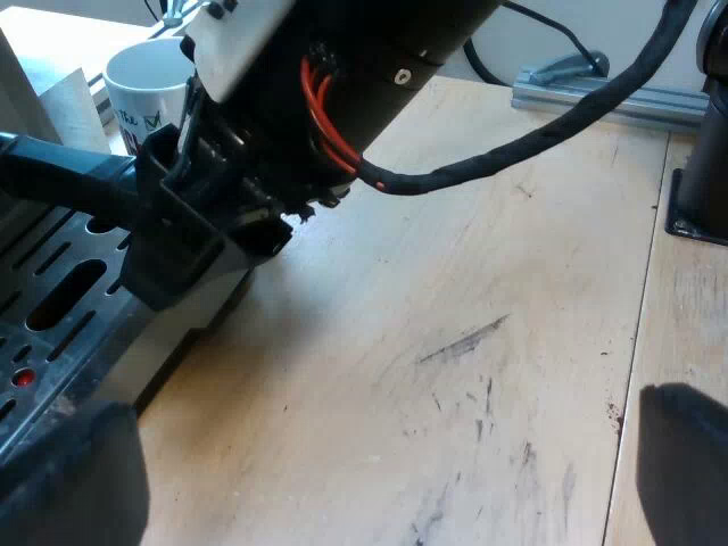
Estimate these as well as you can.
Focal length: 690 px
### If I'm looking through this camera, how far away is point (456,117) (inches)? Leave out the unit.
23.8

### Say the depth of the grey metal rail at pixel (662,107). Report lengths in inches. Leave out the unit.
22.5

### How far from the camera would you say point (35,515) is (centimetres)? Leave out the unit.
8.4

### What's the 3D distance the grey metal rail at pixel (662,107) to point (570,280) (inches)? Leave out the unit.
8.4

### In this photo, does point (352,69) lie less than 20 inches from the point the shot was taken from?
yes

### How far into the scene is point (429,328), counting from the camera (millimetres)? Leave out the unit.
429

